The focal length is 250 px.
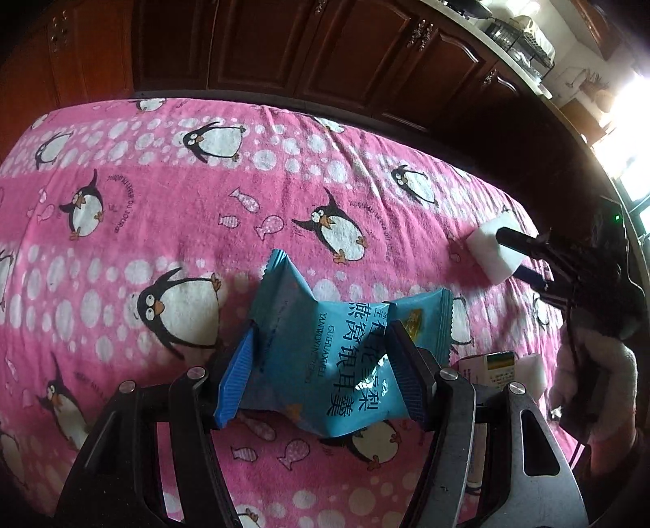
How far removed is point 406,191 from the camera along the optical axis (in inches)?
8.67

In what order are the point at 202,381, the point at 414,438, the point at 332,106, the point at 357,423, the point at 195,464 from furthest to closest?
1. the point at 332,106
2. the point at 414,438
3. the point at 357,423
4. the point at 202,381
5. the point at 195,464

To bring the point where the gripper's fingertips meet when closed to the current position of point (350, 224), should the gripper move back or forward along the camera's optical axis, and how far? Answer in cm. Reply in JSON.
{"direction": "forward", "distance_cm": 5.3}

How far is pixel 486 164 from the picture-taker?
1.25m

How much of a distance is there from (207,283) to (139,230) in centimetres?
6.2

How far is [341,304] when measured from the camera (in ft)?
0.36

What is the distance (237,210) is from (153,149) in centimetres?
9.8

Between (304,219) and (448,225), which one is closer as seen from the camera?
(304,219)

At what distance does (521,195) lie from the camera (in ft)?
3.37

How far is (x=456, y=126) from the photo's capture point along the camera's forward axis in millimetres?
1098

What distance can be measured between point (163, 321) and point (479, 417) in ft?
0.51

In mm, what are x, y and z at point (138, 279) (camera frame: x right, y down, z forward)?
(-109, 8, 120)

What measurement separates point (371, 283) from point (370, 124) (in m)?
1.25

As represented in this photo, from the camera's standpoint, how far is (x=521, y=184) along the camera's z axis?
1015 millimetres

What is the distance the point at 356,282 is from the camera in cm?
16.6

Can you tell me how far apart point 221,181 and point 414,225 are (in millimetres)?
160

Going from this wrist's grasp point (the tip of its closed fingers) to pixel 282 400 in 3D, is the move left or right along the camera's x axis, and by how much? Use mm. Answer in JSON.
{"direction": "left", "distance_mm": 18}

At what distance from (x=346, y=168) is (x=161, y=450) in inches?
9.68

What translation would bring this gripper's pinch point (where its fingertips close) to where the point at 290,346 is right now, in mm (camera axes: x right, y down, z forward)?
(-13, 1, -24)

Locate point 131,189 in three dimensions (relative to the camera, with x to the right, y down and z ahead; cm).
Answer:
(-13.7, -5.6, 13.7)

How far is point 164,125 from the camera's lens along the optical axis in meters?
0.17

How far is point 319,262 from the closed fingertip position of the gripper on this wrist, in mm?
49

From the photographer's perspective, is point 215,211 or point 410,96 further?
point 410,96

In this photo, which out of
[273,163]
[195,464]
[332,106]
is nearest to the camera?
[195,464]

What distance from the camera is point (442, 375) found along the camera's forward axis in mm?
72

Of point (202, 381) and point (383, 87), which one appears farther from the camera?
point (383, 87)

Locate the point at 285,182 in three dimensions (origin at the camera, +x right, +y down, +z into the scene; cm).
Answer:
(-2.7, -6.3, 18.0)
